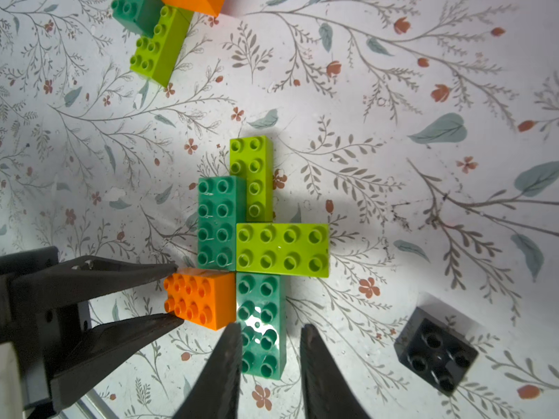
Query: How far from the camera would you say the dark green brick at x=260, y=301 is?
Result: 0.164 m
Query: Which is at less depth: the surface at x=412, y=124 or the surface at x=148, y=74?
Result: The surface at x=412, y=124
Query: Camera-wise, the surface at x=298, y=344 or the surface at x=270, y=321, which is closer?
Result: The surface at x=270, y=321
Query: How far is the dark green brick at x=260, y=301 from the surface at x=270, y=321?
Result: 0.014 m
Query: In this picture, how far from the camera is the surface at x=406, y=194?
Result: 0.172 m
